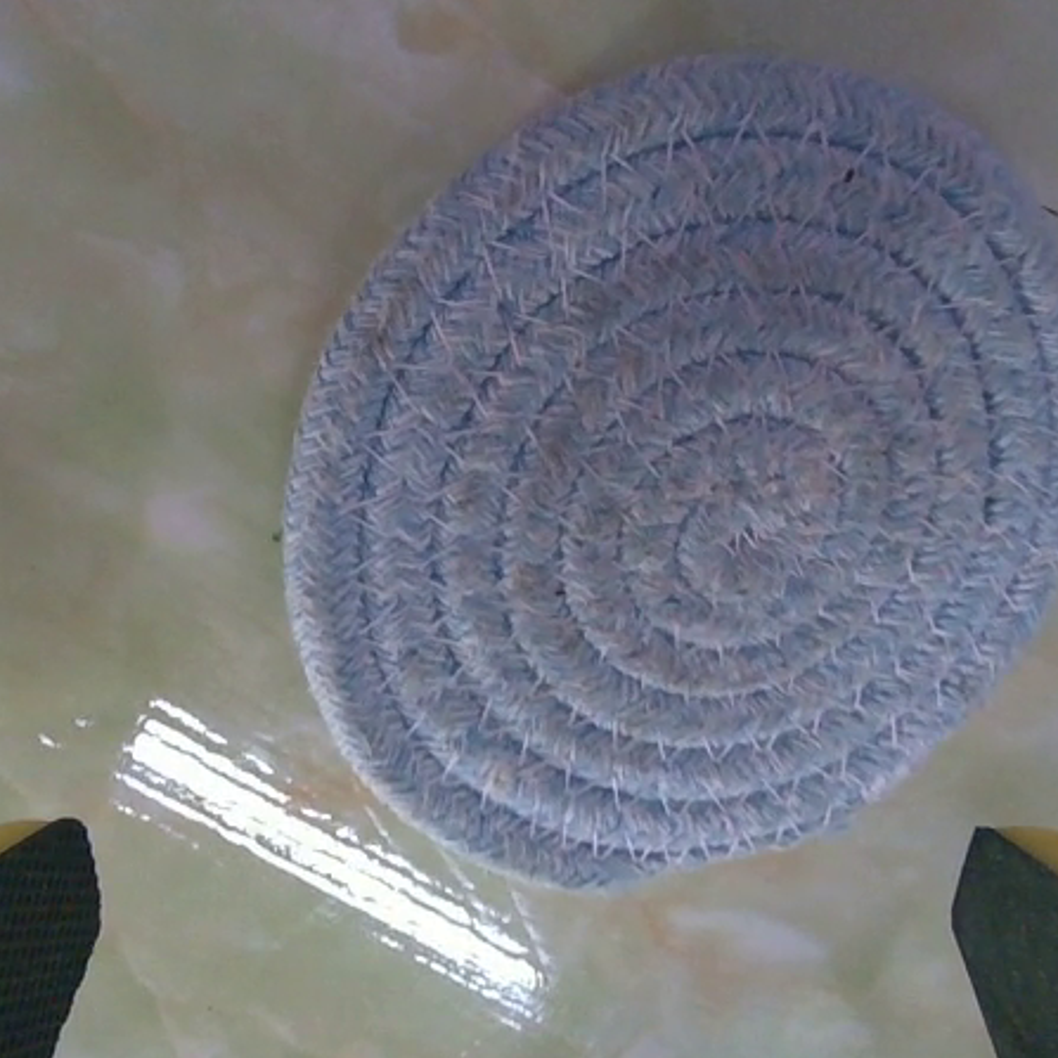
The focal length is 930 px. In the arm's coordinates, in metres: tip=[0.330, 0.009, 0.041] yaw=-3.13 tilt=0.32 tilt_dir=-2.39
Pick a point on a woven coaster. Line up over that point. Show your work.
Woven coaster: pixel (692, 469)
Where the gripper would land: (479, 708)
Gap right in the image: about 0.026 m
Gap up in the image: about 0.030 m
Image right, in the arm's axes = (cos(yaw), sin(yaw)) = (cos(-3.13), sin(-3.13)) = (-1.000, -0.012)
Image up, in the arm's axes = (-sin(yaw), cos(yaw)) = (0.012, -1.000)
Move = gap right * image right + gap up * image up = 0.026 * (-1.000, -0.012) + 0.030 * (0.012, -1.000) = (-0.026, -0.030) m
New position = tip + move = (0.330, 0.009) + (-0.026, -0.030) = (0.304, -0.021) m
Distance to move = sqrt((-0.026)^2 + (-0.030)^2) = 0.040 m
Already lined up (within 0.02 m)? 0.040 >= 0.02, so no
